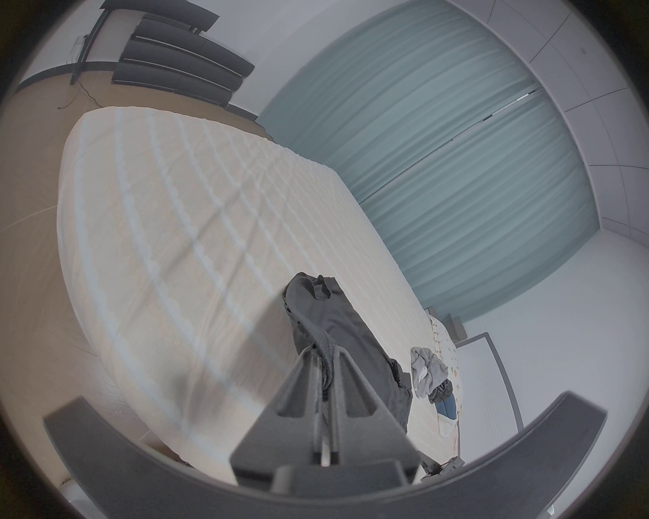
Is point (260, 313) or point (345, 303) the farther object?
point (345, 303)

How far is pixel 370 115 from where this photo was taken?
128.7cm

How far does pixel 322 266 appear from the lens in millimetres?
465

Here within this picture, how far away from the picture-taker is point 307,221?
522 millimetres

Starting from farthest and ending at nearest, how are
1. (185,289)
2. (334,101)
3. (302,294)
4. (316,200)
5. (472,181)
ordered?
(334,101)
(472,181)
(316,200)
(302,294)
(185,289)

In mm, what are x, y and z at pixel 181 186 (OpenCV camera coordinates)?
(-246, -127, 237)

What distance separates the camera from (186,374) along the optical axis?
0.141 metres

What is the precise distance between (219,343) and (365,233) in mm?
964

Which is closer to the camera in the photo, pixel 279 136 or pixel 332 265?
pixel 332 265

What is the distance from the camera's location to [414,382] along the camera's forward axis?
21.29 inches

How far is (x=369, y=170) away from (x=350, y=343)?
1507mm

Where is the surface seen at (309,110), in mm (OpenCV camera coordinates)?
(-145, -1544, 1473)

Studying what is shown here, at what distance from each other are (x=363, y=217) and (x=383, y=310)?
0.794m

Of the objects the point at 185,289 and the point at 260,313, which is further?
the point at 260,313

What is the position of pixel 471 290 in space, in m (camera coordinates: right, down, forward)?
(1.510, 0.318, 1.451)

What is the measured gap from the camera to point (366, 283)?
0.641m

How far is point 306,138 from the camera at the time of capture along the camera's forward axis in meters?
1.582

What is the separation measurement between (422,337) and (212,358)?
110.6cm

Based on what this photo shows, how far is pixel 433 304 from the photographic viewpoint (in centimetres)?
167.9

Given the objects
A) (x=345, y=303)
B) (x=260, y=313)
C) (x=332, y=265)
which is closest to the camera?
(x=260, y=313)

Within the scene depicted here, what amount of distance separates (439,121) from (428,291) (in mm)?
1588

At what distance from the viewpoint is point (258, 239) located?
1.090 ft

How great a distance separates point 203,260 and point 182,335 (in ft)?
0.360
